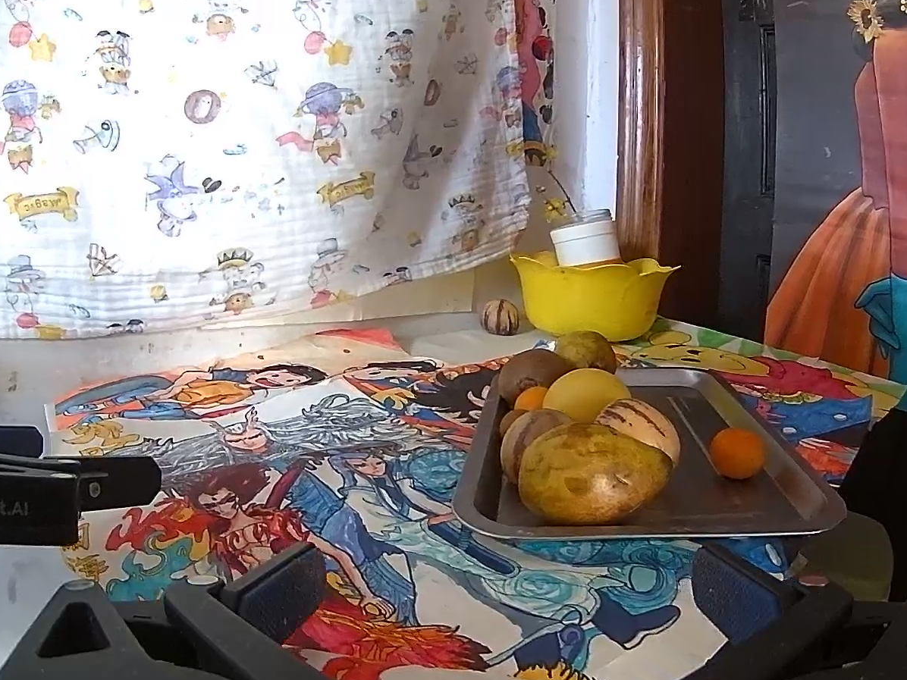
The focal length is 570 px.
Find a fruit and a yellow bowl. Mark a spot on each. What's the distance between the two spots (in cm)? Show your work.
Fruit: at (584, 471), depth ≈ 25.0 cm
Yellow bowl: at (613, 300), depth ≈ 64.4 cm
Difference in the image plane ≈ 18.0 cm
Depth difference = 64.4 - 25.0 = 39.4 cm
Distance = √(difference in the image plane² + depth difference²) = √(18.0² + 39.4²) = 43.3 cm
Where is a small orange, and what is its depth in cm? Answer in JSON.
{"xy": [735, 451], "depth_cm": 31.3}
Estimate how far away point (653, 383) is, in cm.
50.5
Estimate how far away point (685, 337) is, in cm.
72.3
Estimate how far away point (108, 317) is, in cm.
40.9
